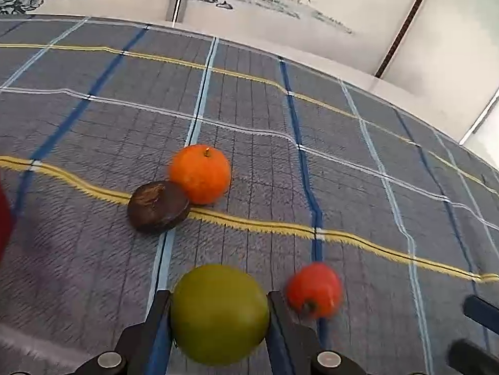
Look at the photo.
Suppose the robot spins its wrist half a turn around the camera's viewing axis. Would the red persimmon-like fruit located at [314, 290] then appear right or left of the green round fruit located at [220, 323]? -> Left
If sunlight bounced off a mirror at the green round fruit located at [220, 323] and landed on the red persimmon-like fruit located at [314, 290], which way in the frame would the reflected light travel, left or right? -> Right
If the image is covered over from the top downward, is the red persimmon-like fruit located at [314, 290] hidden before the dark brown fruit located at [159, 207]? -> No
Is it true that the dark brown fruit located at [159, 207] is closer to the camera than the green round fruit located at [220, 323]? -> No
